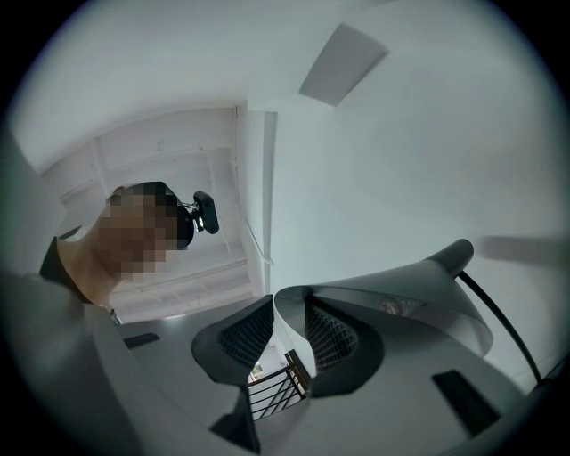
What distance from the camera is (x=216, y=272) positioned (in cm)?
278.8

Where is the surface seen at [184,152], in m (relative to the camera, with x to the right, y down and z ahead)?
(-1.184, -0.876, 1.147)

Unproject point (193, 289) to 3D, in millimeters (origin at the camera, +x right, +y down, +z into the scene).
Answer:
(-2363, 1413, 2710)

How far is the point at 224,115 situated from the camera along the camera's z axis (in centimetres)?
108.1

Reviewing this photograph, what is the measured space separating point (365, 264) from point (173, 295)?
396.1 centimetres

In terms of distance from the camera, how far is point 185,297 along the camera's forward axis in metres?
2.705

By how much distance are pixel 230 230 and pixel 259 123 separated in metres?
1.925

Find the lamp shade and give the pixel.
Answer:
(419,283)

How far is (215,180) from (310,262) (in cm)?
163.5

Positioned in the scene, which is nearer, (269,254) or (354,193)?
(354,193)

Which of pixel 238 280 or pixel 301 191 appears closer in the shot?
pixel 301 191

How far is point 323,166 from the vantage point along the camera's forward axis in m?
0.430

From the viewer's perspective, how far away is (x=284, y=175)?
68.5 cm

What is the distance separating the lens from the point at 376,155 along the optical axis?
0.266m

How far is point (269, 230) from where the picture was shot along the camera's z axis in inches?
43.10

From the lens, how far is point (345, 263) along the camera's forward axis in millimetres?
443

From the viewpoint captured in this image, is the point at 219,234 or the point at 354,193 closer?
the point at 354,193

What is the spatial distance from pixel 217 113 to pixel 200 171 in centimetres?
72.0
